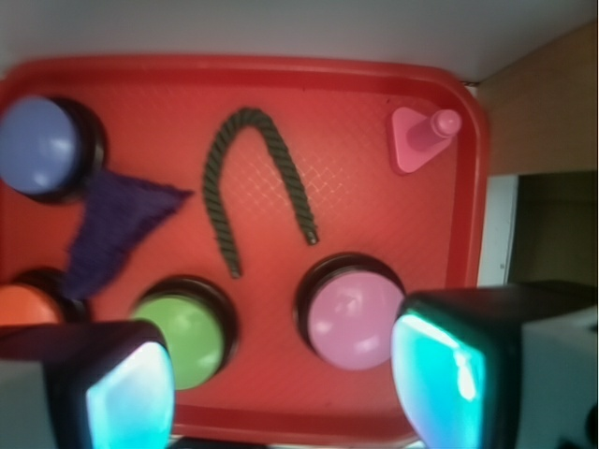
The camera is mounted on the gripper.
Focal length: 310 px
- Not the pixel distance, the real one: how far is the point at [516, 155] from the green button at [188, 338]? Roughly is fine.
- 26 cm
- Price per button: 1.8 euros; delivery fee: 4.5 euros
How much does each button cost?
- Each button costs 1.8 euros.
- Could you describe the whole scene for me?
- A red tray is seen from above, holding several round, coloured domes with black bases, a bent dark cord, a piece of purple cloth and a small pink peg-like piece. Two dark gripper fingers with glowing bluish tips reach in from the bottom corners.
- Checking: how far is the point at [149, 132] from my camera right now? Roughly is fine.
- 24 cm
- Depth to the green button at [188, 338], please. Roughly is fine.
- 22 cm
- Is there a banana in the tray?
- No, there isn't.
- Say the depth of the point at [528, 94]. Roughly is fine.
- 19 cm
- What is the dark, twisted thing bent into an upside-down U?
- A short piece of rope
